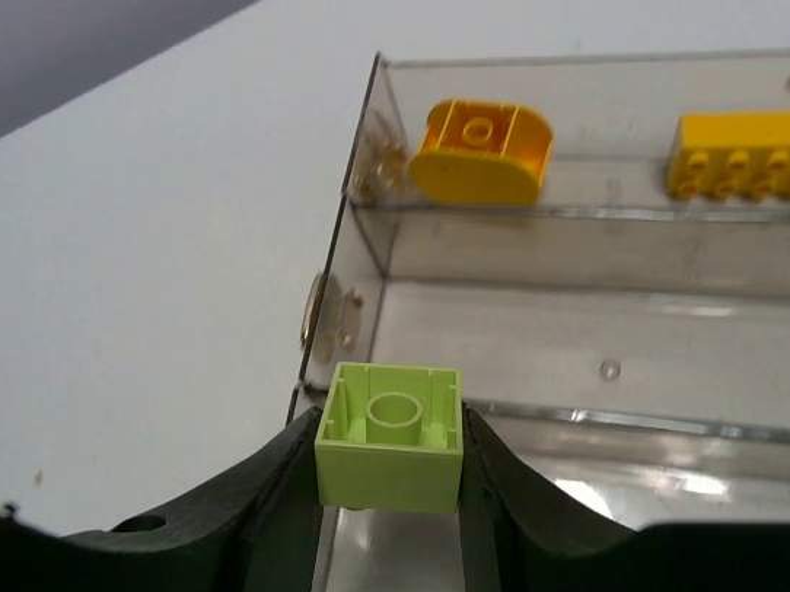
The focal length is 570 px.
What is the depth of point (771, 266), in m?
0.243
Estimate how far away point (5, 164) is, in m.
0.376
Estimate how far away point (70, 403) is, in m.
0.295
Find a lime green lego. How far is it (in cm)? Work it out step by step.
Position in the image: (389, 436)
Endpoints: (319, 433), (463, 442)
Apparent size = √((463 − 319)² + (442 − 433)²) = 144 px
Actual size ≈ 3.2 cm
Distance from the camera = focal length × actual size ÷ apparent size = 570 × 3.2 ÷ 144 = 12.7 cm
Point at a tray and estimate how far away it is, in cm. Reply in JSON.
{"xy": [674, 357], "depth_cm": 24.7}
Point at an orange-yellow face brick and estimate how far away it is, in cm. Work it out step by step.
Position in the image: (748, 153)
Endpoints: (757, 113), (757, 199)
Apparent size = 199 − 113 = 86 px
Actual size ≈ 3.7 cm
Distance from the camera = focal length × actual size ÷ apparent size = 570 × 3.7 ÷ 86 = 24.5 cm
